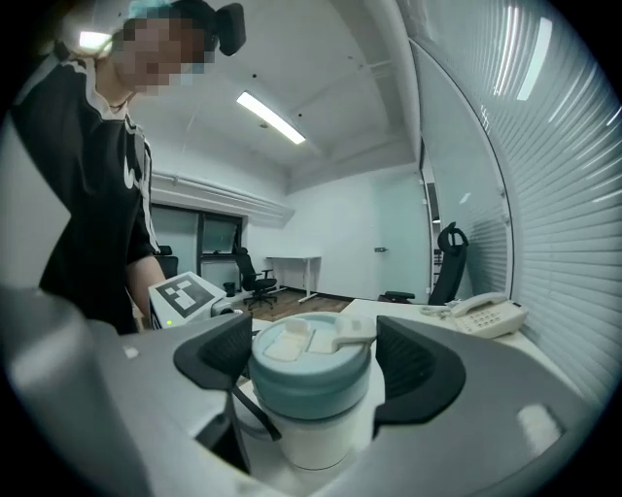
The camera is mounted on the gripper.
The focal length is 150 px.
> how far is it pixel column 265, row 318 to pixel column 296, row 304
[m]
Approx. 0.71 meters
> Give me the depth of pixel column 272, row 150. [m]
Approx. 2.96 meters
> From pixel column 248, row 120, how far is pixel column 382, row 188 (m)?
Approx. 2.70 meters
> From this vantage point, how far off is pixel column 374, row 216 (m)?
Approx. 2.40 meters
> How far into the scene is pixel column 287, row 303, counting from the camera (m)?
Approx. 2.68 meters
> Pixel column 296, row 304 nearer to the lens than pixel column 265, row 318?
Nope
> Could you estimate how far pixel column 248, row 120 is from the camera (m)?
Approx. 2.05 meters
